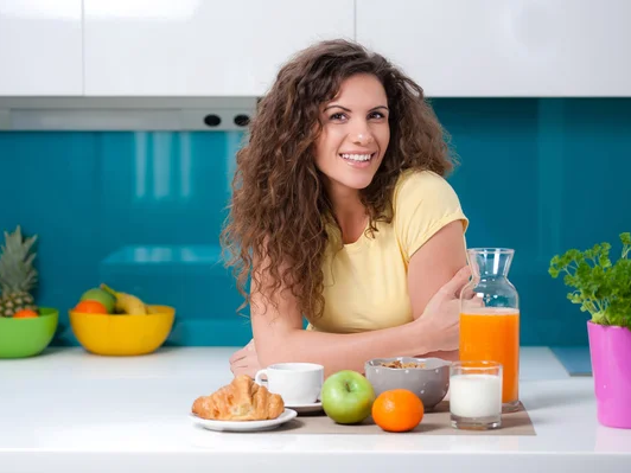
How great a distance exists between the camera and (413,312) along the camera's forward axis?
1.94 meters

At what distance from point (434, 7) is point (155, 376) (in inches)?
42.8

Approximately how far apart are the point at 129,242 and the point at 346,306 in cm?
107

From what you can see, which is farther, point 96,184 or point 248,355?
point 96,184

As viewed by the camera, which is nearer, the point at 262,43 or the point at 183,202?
the point at 262,43

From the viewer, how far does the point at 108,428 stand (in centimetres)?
161

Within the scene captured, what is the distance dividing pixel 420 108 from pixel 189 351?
1080 mm

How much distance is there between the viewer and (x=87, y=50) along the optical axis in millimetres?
2425

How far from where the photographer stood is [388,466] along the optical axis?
4.49ft

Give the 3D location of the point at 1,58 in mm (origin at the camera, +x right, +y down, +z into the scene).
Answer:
(-763, -433, 2437)

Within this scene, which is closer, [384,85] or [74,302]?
[384,85]

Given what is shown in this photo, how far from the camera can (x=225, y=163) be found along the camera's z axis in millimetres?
2828

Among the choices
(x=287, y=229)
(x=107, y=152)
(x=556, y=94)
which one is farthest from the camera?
(x=107, y=152)

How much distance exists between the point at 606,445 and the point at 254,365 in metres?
0.85

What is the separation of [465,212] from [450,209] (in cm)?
91

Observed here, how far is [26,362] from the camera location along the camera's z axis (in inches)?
99.7

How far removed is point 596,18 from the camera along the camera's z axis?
237 centimetres

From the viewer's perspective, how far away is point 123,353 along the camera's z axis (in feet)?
8.55

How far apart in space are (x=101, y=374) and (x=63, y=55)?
0.77 meters

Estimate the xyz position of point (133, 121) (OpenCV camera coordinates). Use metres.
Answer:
(-0.50, -0.32, 2.75)

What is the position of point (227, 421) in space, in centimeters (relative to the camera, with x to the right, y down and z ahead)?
(-13, 27, 148)

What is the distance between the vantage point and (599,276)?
141 centimetres

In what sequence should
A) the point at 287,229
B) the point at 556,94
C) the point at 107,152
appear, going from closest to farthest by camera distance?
1. the point at 287,229
2. the point at 556,94
3. the point at 107,152
